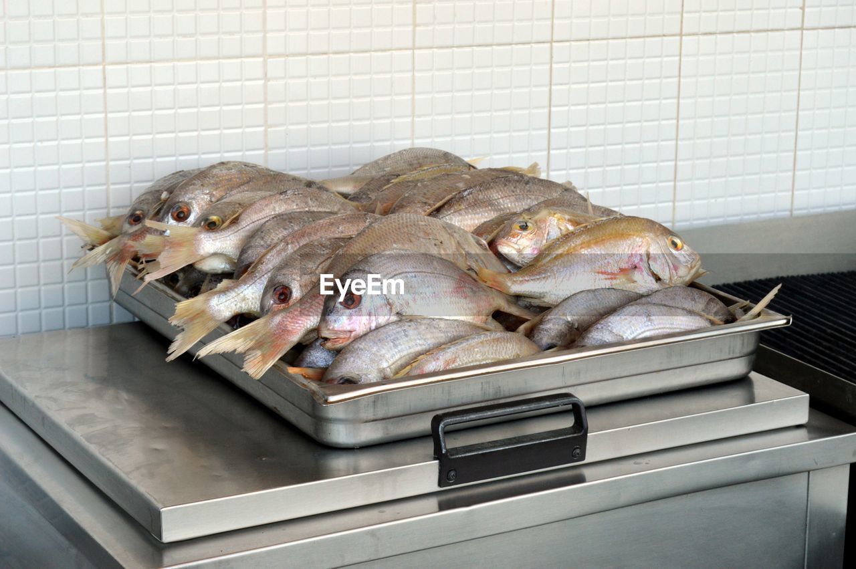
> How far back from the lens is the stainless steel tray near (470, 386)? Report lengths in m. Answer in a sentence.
The depth at the stainless steel tray near (470, 386) is 1.95 metres.
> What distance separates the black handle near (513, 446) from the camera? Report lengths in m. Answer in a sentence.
The black handle near (513, 446) lies at roughly 1.93 metres from the camera.
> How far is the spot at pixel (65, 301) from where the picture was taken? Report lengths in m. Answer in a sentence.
From the viewpoint of this photo, the spot at pixel (65, 301) is 2.60 metres away.
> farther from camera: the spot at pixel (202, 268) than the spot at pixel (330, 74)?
No.
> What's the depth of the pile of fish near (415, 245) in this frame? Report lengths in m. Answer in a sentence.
Measured from the camera, the pile of fish near (415, 245) is 2.11 metres away.
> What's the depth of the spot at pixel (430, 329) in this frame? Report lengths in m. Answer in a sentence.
As far as I can tell, the spot at pixel (430, 329) is 2.01 metres from the camera.
